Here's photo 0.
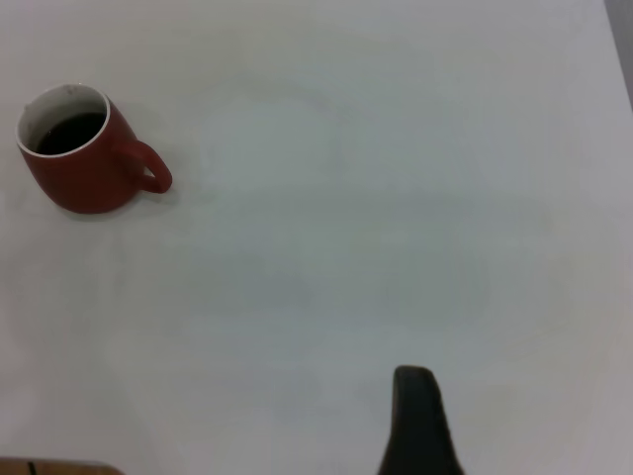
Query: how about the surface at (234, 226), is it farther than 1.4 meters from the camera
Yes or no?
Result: No
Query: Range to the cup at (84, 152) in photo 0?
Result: 0.499 meters
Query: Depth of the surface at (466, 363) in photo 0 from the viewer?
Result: 0.495 meters
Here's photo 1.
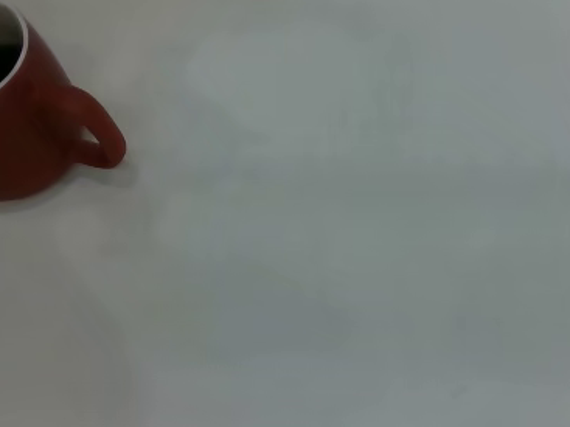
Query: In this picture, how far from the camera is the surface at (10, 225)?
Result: 0.575 meters
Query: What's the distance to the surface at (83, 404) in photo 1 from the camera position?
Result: 0.513 meters
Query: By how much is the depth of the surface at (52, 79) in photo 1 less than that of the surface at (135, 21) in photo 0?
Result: 0.157 meters
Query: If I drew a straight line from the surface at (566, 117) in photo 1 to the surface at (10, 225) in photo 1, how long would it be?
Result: 0.346 meters
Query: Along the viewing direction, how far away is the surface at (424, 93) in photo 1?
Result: 0.604 meters
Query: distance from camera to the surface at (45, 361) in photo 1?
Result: 0.528 meters
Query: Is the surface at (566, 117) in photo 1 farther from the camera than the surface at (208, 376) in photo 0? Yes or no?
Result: Yes
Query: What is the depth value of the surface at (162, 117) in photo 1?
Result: 0.609 meters
